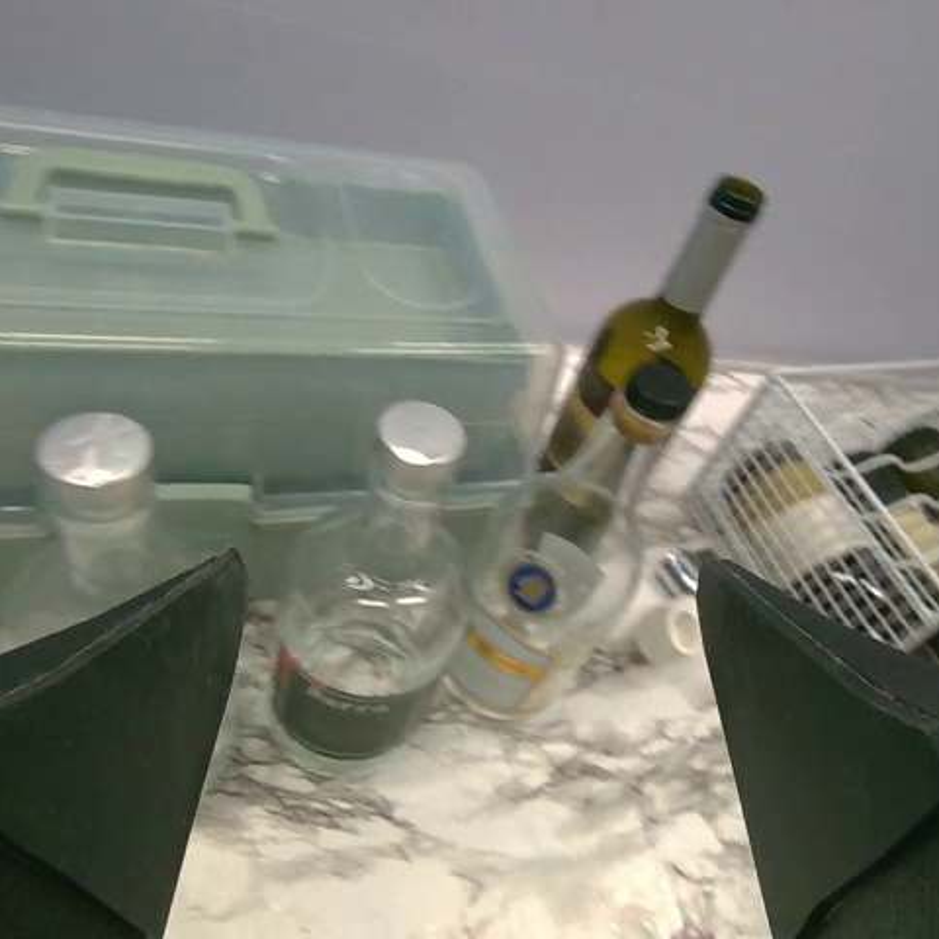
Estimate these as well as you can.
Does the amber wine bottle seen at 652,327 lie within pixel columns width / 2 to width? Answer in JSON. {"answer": "yes"}
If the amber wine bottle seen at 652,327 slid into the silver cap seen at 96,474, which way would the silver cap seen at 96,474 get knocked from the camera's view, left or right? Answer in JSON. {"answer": "left"}
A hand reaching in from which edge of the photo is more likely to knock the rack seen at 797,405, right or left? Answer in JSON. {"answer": "right"}
